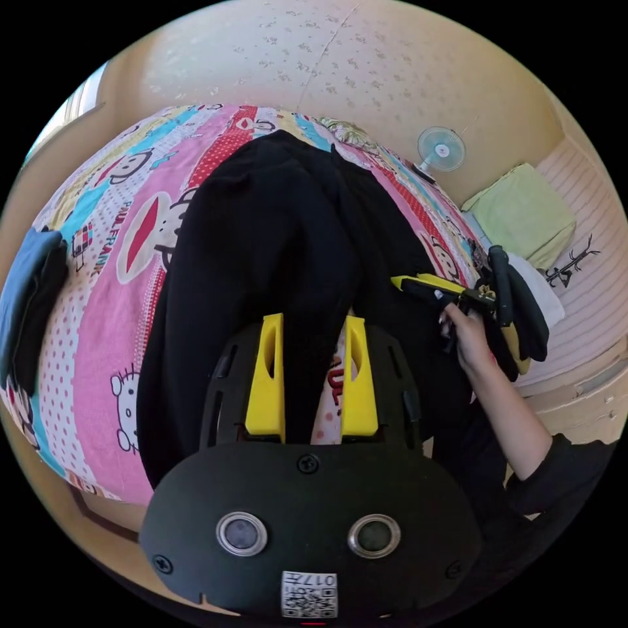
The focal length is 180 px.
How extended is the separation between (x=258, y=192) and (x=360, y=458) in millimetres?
403

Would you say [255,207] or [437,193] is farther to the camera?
[437,193]

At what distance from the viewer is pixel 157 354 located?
16.9 centimetres

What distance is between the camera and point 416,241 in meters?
0.507

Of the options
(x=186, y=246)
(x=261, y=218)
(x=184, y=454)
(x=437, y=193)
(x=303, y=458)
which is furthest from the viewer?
(x=437, y=193)

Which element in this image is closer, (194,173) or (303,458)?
(303,458)

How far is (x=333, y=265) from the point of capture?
28.2 centimetres

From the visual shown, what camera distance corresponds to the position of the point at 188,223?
0.211 meters

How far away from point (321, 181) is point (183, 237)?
1.101 ft

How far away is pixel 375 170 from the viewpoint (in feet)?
2.355

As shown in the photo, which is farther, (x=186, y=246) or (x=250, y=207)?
(x=250, y=207)

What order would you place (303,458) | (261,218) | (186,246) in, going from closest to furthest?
(303,458)
(186,246)
(261,218)

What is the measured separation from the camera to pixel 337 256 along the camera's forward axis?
0.932 feet

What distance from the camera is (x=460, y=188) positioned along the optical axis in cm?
155.6

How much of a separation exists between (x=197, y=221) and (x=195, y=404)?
0.814 ft

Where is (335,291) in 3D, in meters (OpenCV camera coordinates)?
(0.026, -0.043, 0.269)

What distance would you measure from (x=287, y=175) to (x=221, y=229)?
20.9 centimetres

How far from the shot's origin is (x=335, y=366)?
245mm

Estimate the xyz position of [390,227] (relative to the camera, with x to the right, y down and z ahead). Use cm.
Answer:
(21.1, -26.7, 46.8)

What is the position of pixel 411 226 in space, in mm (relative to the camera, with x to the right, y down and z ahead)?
(327, -328, 546)

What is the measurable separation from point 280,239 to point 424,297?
0.281 metres

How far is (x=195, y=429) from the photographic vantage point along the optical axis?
0.150m

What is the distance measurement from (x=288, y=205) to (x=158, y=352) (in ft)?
1.033
